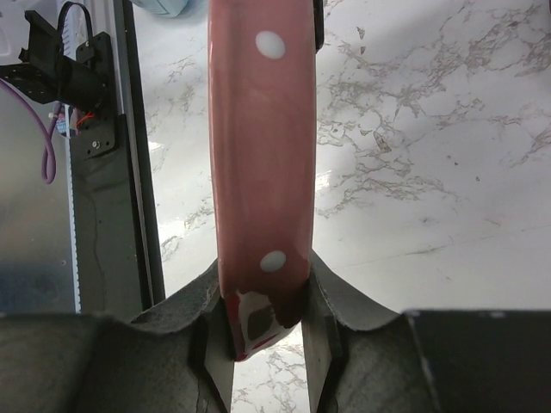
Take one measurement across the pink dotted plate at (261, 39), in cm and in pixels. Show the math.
Real size ≈ 2.8 cm
Edges: (213, 180), (314, 178)
Size in pixels = sqrt((314 - 213)^2 + (180 - 178)^2) = 101 px
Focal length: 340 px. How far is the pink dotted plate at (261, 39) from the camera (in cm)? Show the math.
Depth = focal length * real size / size in pixels = 340 * 2.8 / 101 = 9.4 cm
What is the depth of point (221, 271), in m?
0.096
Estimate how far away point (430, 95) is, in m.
0.326
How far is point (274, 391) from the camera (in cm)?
35.6
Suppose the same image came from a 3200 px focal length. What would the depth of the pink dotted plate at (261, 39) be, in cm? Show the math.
Depth = focal length * real size / size in pixels = 3200 * 2.8 / 101 = 88.7 cm
